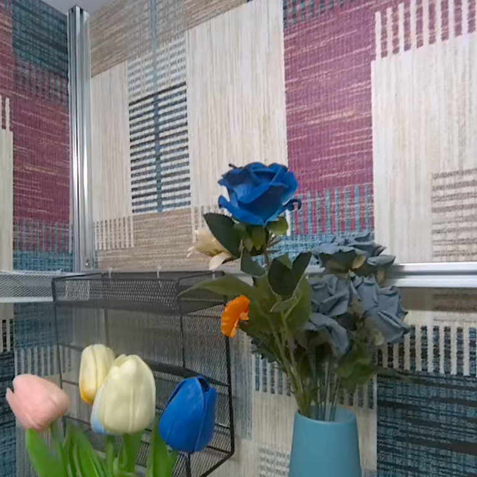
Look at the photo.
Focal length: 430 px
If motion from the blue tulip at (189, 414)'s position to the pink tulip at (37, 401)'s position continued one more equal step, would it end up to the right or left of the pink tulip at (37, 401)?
left
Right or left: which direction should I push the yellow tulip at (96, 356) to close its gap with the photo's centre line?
right
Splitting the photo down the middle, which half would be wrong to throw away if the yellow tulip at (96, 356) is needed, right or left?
left
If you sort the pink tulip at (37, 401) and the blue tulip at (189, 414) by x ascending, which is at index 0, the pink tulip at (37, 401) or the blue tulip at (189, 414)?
the pink tulip
